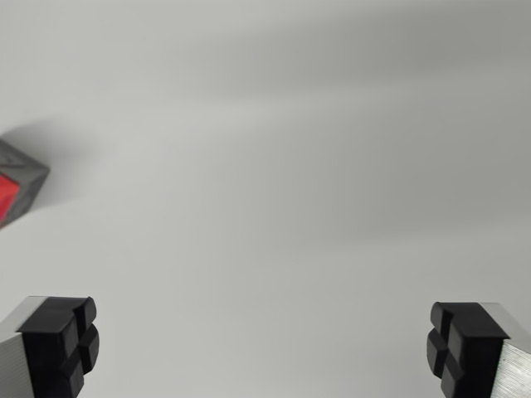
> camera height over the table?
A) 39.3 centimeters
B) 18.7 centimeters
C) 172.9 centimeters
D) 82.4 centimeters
A) 39.3 centimeters
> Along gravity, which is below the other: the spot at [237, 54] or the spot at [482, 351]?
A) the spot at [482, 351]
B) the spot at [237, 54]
B) the spot at [237, 54]
